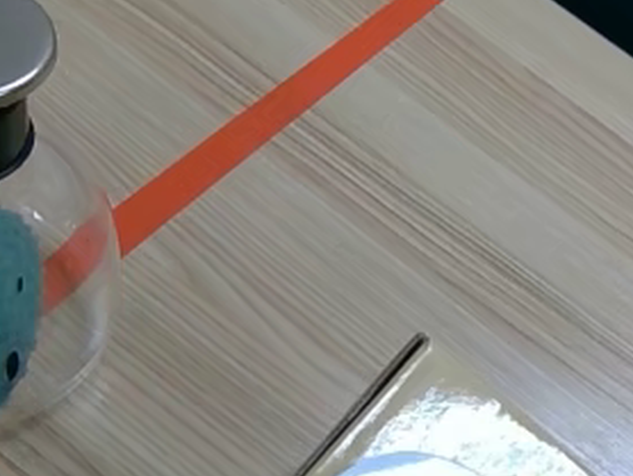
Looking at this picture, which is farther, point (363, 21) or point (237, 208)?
point (363, 21)

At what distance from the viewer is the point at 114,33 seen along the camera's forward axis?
46.1 centimetres

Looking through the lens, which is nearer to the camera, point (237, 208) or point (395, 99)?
point (237, 208)

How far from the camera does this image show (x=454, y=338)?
0.401 meters

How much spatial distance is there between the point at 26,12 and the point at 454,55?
300mm

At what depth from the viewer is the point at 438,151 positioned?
1.514ft

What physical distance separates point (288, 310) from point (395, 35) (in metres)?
0.192

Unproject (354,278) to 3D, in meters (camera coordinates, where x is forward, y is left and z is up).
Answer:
(0.408, -0.018, -0.018)

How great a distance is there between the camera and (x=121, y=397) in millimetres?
360

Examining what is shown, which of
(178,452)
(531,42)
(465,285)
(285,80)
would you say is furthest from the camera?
(531,42)

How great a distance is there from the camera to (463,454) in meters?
0.259

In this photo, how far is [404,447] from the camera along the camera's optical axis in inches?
10.14

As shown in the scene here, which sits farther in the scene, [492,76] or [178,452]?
[492,76]

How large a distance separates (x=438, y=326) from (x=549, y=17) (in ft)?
0.815

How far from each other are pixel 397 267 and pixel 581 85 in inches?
7.45

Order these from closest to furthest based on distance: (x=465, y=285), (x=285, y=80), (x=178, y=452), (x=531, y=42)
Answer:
(x=178, y=452) → (x=465, y=285) → (x=285, y=80) → (x=531, y=42)

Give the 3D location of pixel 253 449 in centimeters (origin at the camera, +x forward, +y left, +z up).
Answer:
(35.8, 2.3, -8.2)

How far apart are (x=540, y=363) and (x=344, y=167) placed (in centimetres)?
13.4

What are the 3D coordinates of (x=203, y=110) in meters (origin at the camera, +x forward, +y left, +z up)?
(0.445, 0.052, 0.062)

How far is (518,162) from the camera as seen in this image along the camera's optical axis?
47.0 centimetres

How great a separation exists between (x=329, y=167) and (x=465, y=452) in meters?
0.210

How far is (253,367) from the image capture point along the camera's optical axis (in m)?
0.377

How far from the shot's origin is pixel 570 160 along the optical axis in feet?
1.574
